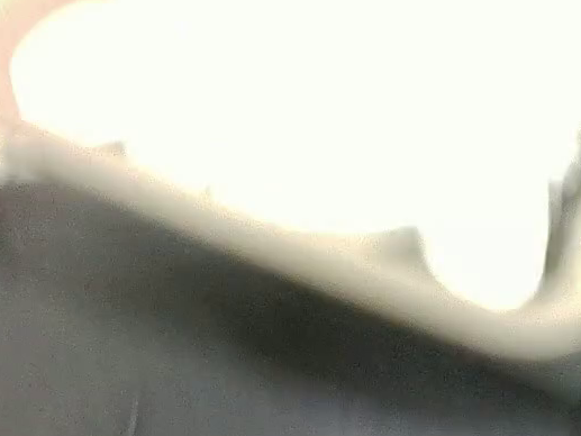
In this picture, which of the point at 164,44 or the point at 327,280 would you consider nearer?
the point at 327,280

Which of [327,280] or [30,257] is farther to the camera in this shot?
[30,257]

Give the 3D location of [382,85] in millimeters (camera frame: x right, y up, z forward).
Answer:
(31, 45, 344)

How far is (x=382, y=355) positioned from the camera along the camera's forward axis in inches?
14.30

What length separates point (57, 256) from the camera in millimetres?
402

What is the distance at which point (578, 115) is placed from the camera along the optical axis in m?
0.322

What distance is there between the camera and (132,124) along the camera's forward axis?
35.1 cm

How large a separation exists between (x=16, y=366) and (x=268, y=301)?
0.091m

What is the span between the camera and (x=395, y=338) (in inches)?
14.39

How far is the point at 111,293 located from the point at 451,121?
14.5 centimetres

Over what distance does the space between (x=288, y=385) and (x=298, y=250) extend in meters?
0.086

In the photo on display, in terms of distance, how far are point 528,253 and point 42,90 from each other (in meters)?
0.175

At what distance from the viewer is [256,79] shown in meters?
0.354

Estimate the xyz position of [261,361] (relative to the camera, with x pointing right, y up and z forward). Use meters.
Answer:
(-0.010, -0.051, 0.369)

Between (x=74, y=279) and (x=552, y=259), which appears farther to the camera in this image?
(x=74, y=279)

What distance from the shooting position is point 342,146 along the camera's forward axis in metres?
0.333

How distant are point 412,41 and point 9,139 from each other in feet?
0.446

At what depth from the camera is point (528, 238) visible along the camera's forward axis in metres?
0.310

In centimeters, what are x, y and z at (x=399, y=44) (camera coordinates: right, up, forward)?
(3.8, 6.0, 35.4)

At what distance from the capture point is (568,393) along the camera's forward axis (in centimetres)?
34.7

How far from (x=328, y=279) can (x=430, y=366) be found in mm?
86
